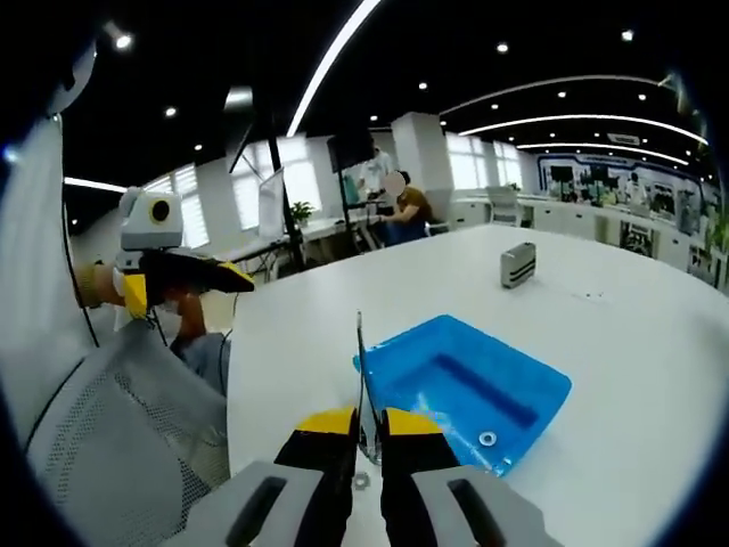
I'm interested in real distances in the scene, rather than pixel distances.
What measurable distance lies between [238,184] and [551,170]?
5.864 metres

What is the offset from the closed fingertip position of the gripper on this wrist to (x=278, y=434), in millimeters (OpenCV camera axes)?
(-94, 83, 73)

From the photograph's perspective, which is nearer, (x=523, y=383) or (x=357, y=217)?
(x=523, y=383)

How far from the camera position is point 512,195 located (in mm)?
2194

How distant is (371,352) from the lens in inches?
8.89

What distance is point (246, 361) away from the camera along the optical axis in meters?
0.326

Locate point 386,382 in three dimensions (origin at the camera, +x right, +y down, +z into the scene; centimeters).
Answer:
(2.0, 9.8, 24.2)

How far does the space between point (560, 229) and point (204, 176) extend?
5095 millimetres

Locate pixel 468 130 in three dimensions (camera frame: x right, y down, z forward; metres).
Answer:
(2.164, -3.431, 3.995)

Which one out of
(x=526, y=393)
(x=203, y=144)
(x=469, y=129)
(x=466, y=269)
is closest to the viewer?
(x=526, y=393)

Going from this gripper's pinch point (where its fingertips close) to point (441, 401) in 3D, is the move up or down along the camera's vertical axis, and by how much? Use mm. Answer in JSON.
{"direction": "down", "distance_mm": 47}

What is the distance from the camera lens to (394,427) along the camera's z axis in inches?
3.21

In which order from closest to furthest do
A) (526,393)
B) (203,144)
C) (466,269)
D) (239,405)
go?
(526,393)
(239,405)
(466,269)
(203,144)

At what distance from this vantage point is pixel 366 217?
221.4 centimetres

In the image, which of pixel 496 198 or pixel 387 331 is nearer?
pixel 387 331

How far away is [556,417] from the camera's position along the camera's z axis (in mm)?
148

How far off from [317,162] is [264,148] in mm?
992

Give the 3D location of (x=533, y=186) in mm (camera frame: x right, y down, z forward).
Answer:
(4854, -3047, 5330)

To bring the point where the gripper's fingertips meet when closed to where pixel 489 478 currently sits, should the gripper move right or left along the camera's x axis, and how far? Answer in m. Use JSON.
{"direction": "right", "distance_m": 0.030}

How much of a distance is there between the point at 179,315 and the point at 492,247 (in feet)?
3.434

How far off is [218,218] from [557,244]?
171.84 inches

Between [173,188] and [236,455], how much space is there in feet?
15.259

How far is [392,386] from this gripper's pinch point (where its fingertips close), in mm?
124

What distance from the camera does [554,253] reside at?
1.775 feet

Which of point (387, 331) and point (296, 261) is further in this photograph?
point (296, 261)

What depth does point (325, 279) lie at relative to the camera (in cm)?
63.7

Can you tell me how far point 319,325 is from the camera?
15.96 inches
